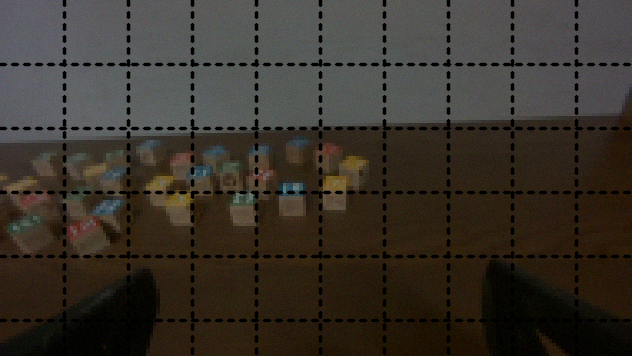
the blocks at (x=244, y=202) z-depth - 14.7 inches
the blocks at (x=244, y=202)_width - 1.4 inches
